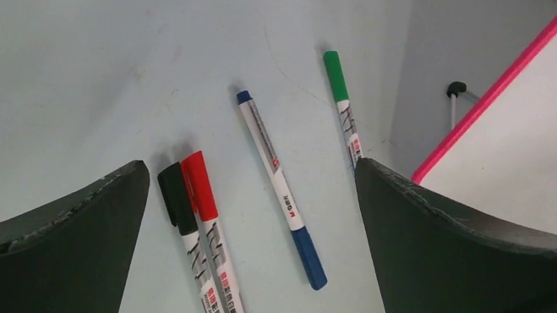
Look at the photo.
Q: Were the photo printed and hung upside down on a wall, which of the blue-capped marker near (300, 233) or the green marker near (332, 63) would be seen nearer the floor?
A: The green marker.
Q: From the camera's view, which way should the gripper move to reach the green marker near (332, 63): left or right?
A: Right.
